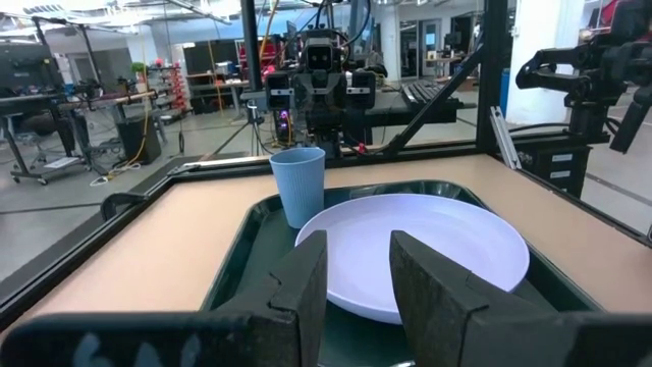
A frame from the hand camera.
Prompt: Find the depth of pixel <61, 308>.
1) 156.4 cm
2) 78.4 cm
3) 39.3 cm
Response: 3)

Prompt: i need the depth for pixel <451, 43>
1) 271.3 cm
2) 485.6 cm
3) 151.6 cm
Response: 2)

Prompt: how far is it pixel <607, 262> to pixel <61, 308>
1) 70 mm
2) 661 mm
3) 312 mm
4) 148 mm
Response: 2)

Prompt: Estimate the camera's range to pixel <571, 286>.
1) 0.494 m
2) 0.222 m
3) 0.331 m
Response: 3)

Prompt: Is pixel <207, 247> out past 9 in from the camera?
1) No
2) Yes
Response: 2)

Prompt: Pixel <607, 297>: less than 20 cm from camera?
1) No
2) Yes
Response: 1)

